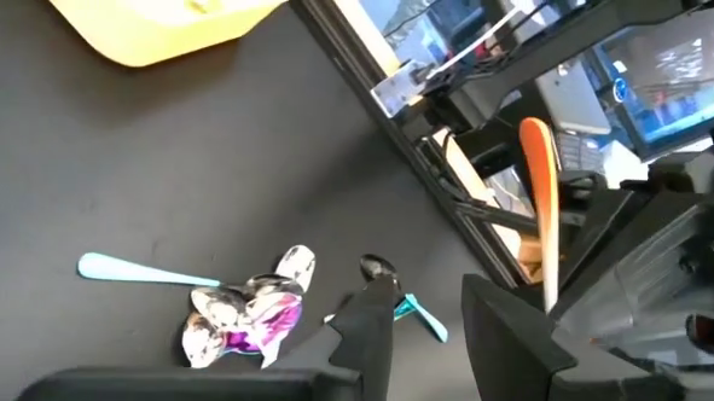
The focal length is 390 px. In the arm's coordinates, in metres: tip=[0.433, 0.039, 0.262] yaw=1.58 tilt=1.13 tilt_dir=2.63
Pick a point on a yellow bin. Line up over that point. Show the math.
Yellow bin: pixel (140, 32)
Where the gripper would land: (123, 390)
Error right in the picture: about -0.086 m (as if seen from straight overhead; perspective puts the point's pixel right of the landing spot)
Error up in the picture: about 0.239 m
Picture right, in the arm's axes = (cos(yaw), sin(yaw)) = (cos(1.58), sin(1.58)) = (-0.009, 1.000)
Picture up, in the arm's axes = (-sin(yaw), cos(yaw)) = (-1.000, -0.009)
Move = error right * picture right + error up * picture up = -0.086 * (-0.009, 1.000) + 0.239 * (-1.000, -0.009) = (-0.238, -0.088) m
Goal = tip + move = (0.433, 0.039) + (-0.238, -0.088) = (0.195, -0.049) m
Length of the move = sqrt((-0.238)^2 + (-0.088)^2) = 0.254 m
Lined up before the move (within 0.02 m)? 0.254 >= 0.02, so no
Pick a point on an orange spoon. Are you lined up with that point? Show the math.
Orange spoon: pixel (546, 179)
Where the gripper would land: (123, 390)
Error right in the picture: about 0.048 m
Error up in the picture: about 0.053 m
Picture right, in the arm's axes = (cos(yaw), sin(yaw)) = (cos(1.58), sin(1.58)) = (-0.009, 1.000)
Picture up, in the arm's axes = (-sin(yaw), cos(yaw)) = (-1.000, -0.009)
Move = error right * picture right + error up * picture up = 0.048 * (-0.009, 1.000) + 0.053 * (-1.000, -0.009) = (-0.053, 0.048) m
Goal = tip + move = (0.433, 0.039) + (-0.053, 0.048) = (0.380, 0.087) m
Length of the move = sqrt((-0.053)^2 + 0.048^2) = 0.072 m
Lined up (within 0.02 m)? 0.072 >= 0.02, so no
